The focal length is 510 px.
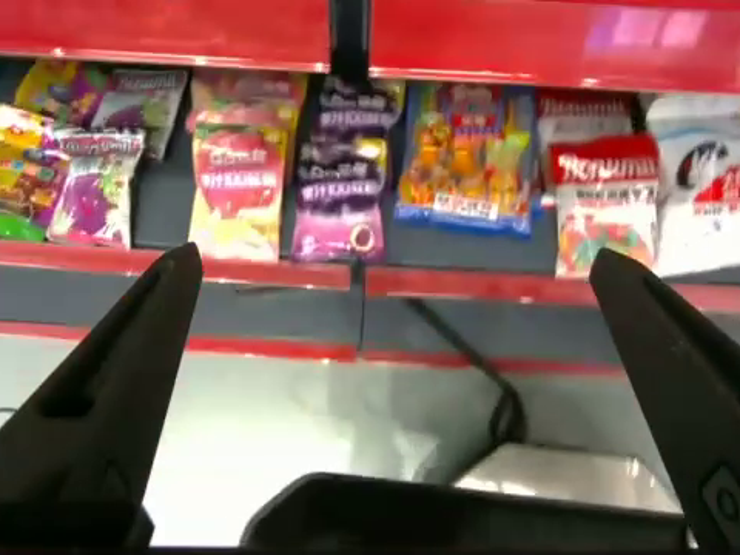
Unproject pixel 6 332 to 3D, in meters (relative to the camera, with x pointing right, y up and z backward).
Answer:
(-0.749, -0.113, -1.017)

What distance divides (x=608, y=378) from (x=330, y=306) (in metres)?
0.612

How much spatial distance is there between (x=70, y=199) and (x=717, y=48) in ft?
2.178

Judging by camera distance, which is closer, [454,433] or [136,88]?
[136,88]

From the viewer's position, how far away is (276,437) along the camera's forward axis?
102.1 cm

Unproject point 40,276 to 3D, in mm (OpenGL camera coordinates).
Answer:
(-670, 1, -1008)

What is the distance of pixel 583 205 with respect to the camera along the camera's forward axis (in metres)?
0.588

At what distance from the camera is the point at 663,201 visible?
1.975 ft

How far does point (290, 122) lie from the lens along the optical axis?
618 millimetres

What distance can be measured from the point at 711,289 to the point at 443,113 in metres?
0.389

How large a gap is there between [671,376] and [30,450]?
0.111 metres

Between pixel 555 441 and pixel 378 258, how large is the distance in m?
0.687

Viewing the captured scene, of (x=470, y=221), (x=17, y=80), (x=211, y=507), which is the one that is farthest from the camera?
(x=211, y=507)

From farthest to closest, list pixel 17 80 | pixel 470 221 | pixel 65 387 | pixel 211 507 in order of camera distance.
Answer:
1. pixel 211 507
2. pixel 17 80
3. pixel 470 221
4. pixel 65 387

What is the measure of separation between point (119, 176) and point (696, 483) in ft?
2.158

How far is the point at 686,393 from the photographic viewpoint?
0.092 meters

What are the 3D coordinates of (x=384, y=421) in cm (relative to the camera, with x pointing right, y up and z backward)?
(3.2, -29.8, -103.3)

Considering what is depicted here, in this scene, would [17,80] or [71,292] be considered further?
[71,292]

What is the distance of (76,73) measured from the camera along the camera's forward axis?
670 millimetres

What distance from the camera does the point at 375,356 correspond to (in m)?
0.981

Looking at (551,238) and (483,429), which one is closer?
(551,238)

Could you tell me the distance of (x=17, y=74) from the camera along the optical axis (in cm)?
68.5

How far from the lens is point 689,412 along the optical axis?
0.092m
